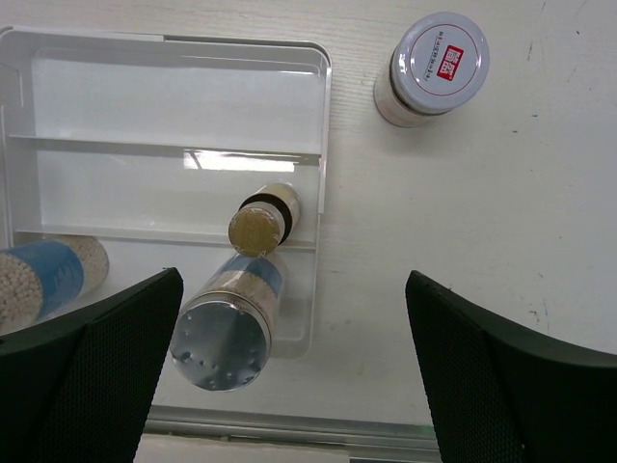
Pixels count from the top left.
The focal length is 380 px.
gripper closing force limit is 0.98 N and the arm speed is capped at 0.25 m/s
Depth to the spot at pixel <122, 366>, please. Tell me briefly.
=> It's about 10.4 cm away.
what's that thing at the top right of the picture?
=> a jar with a grey lid and a red mark on it
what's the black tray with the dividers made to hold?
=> the divided tray is white, not black; it has jars and bottles in it
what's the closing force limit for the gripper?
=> 0.98 N
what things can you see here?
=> white divided tray, several jars and bottles, black gripper fingers, pale tabletop
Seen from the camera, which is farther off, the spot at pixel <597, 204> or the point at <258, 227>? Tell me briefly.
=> Probably the spot at pixel <597, 204>.
